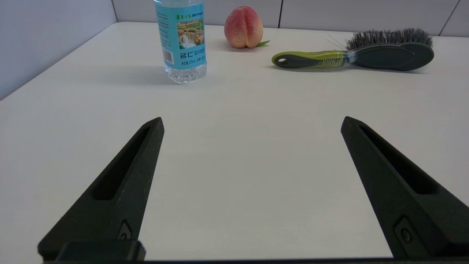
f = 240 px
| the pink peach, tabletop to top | 68 mm |
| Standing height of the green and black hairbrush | 51 mm |
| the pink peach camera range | 435 mm |
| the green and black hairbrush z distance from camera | 396 mm |
